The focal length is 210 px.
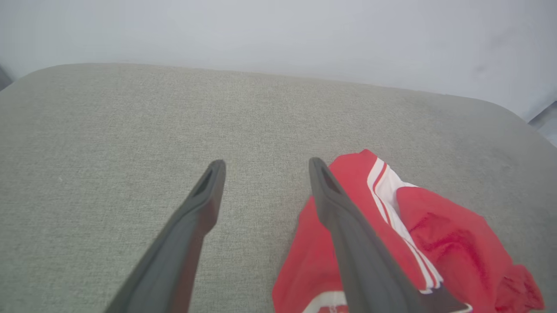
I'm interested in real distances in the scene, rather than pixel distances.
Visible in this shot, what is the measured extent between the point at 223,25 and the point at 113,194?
448mm

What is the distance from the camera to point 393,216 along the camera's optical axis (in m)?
0.188

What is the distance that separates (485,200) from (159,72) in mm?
539

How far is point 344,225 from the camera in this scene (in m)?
0.070

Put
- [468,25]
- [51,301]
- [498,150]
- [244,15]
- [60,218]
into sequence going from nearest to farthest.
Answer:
[51,301]
[60,218]
[498,150]
[244,15]
[468,25]

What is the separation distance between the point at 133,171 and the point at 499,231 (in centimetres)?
43.3

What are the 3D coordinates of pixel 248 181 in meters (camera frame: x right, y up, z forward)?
(-0.032, -0.035, 0.235)

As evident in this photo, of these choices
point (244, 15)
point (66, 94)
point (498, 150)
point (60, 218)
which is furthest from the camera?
point (244, 15)

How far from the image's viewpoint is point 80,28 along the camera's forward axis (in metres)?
0.466

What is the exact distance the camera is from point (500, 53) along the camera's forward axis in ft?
2.055

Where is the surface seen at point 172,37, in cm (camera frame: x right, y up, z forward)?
(-24.9, 27.0, 50.5)

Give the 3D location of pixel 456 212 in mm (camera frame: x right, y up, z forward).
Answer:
(161, -57, 185)

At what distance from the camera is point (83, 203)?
195 mm

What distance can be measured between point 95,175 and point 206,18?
16.76 inches

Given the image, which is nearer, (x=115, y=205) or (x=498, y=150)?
(x=115, y=205)

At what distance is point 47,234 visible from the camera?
0.174m

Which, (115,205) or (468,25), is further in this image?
(468,25)

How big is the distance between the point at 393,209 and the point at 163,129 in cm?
27.7

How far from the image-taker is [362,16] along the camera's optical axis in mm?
518

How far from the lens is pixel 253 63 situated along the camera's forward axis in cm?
57.2

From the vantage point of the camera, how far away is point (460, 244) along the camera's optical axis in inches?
6.67

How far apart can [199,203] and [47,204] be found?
22.2cm
